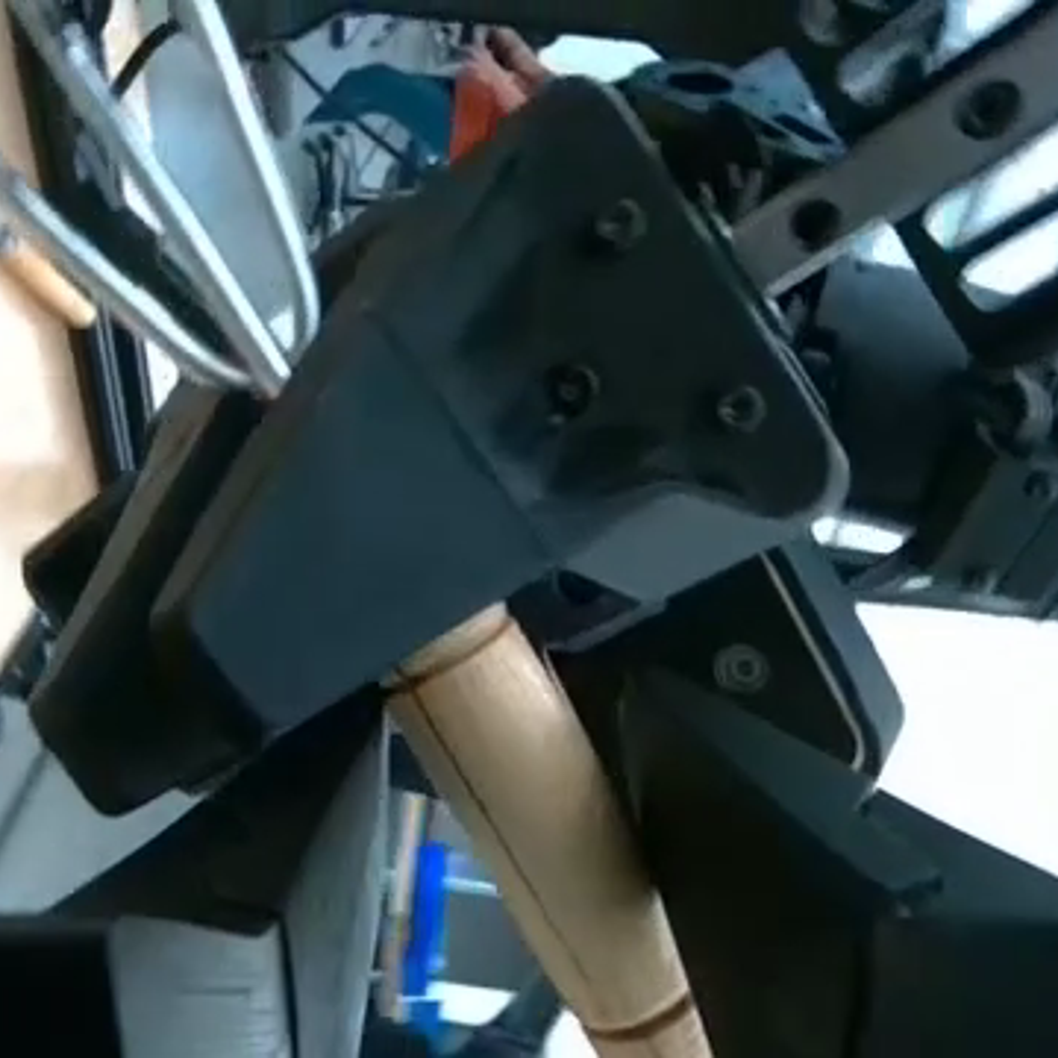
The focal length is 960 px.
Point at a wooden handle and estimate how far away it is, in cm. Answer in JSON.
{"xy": [477, 700], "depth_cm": 9.7}
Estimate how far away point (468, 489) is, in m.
0.095
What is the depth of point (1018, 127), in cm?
11.1
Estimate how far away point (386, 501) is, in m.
0.092
